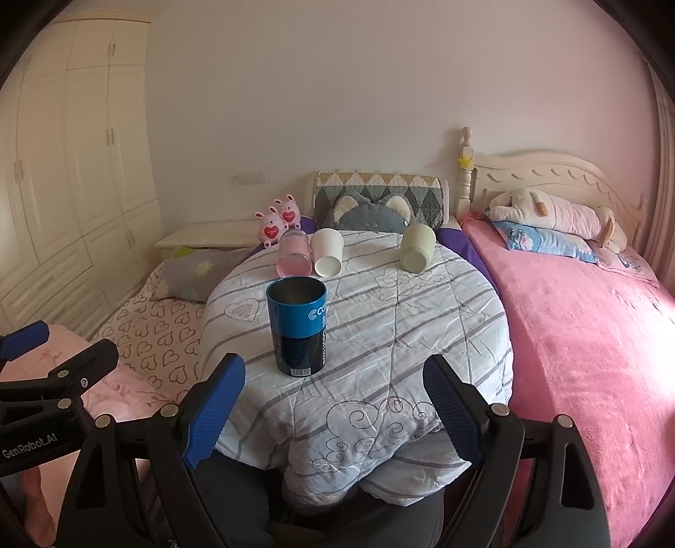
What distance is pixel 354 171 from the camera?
4.352 ft

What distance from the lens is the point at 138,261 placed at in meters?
1.65

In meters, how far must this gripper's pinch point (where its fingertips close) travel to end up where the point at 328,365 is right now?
0.20

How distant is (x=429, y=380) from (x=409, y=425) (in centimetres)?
20.0

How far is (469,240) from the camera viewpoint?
1.09m

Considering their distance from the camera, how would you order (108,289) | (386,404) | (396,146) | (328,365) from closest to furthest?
(386,404)
(328,365)
(396,146)
(108,289)

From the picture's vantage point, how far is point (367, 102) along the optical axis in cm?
113.8

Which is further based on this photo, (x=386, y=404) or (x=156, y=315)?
(x=156, y=315)

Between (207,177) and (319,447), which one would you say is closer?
(319,447)

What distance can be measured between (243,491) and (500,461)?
1.535 ft

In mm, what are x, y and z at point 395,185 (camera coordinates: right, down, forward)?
(323, -527, 1219)

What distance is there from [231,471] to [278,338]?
306 mm

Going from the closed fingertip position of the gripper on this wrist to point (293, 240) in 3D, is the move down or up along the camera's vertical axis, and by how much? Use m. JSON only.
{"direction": "up", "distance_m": 0.134}

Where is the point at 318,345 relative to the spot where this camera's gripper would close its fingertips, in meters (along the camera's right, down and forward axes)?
(-0.016, 0.027, 0.163)

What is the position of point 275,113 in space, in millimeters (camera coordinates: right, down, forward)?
(-337, -1049, 1272)

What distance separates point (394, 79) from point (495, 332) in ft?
4.50

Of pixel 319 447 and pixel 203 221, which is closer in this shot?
pixel 319 447

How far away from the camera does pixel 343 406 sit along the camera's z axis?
0.28 m

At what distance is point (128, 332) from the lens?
1.00 meters

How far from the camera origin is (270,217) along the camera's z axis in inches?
39.18

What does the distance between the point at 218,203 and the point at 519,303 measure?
1.85 meters

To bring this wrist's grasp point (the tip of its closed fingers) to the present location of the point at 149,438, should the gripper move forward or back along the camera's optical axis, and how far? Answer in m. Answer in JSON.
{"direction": "back", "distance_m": 0.074}

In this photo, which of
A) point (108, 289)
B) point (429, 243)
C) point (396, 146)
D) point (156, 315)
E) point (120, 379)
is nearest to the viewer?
point (429, 243)

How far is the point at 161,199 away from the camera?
1.76 metres

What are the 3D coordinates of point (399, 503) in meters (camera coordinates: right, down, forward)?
(0.097, 0.307, 0.270)

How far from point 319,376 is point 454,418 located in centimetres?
24.8

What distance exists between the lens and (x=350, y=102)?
115.9 centimetres
